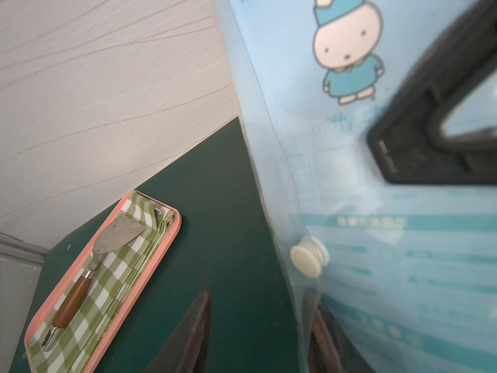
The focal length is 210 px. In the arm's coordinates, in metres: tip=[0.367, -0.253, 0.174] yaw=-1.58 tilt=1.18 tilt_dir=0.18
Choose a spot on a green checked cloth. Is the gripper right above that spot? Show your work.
Green checked cloth: at (59, 364)
Where the gripper would land: (325, 339)
Gap right in the image ≈ -0.385 m
Gap up in the image ≈ -0.019 m
Image right, in the arm's axes = (cos(yaw), sin(yaw)) = (cos(-1.58), sin(-1.58)) = (-0.009, -1.000)
Image up, in the arm's axes = (-sin(yaw), cos(yaw)) = (1.000, -0.009)
Move = gap right * image right + gap up * image up = -0.385 * (-0.009, -1.000) + (-0.019) * (1.000, -0.009) = (-0.016, 0.385) m
Target = tip + move = (0.367, -0.253) + (-0.016, 0.385) = (0.351, 0.132) m
Distance to move = sqrt((-0.016)^2 + 0.385^2) = 0.385 m
Lined up (within 0.02 m)? 0.385 >= 0.02, so no
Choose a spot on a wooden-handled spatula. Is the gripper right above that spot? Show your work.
Wooden-handled spatula: at (124, 229)
Where the gripper would land: (325, 339)
Gap right in the image ≈ -0.348 m
Gap up in the image ≈ 0.177 m
Image right, in the arm's axes = (cos(yaw), sin(yaw)) = (cos(-1.58), sin(-1.58)) = (-0.009, -1.000)
Image up, in the arm's axes = (-sin(yaw), cos(yaw)) = (1.000, -0.009)
Move = gap right * image right + gap up * image up = -0.348 * (-0.009, -1.000) + 0.177 * (1.000, -0.009) = (0.180, 0.346) m
Target = tip + move = (0.367, -0.253) + (0.180, 0.346) = (0.547, 0.093) m
Distance to move = sqrt(0.180^2 + 0.346^2) = 0.390 m
Lined up (within 0.02 m)? 0.390 >= 0.02, so no
